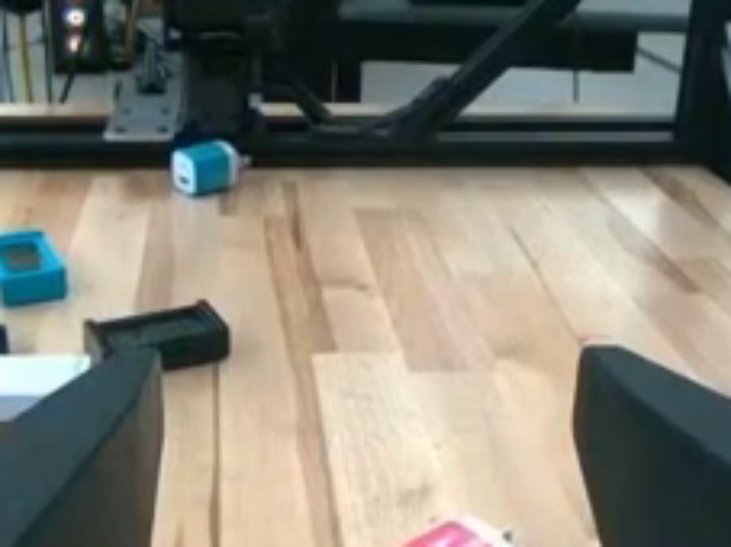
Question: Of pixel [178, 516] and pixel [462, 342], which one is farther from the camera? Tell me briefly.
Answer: Comparing pixel [178, 516] and pixel [462, 342], the more distant object is pixel [462, 342].

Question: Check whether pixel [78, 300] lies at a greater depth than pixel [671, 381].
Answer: Yes.

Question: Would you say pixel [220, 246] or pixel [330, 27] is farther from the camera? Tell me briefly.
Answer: Of the two, pixel [220, 246] and pixel [330, 27], the farther is pixel [330, 27].

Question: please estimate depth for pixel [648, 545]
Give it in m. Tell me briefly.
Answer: The camera is separated from pixel [648, 545] by 0.093 m.

